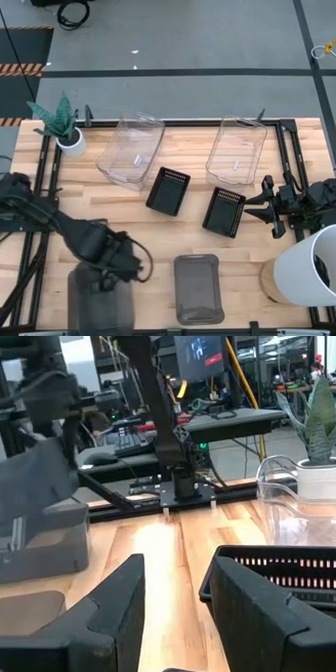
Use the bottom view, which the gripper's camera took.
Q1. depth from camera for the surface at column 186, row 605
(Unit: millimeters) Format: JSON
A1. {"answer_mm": 420}

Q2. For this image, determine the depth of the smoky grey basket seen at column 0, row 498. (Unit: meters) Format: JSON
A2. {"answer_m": 0.453}

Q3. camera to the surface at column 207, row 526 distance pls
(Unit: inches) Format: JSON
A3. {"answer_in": 25.9}

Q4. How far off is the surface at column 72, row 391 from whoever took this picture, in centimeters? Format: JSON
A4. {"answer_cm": 44.0}

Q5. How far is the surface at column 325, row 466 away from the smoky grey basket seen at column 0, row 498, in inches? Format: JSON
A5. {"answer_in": 22.3}

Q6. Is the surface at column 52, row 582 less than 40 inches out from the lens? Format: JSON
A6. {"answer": true}

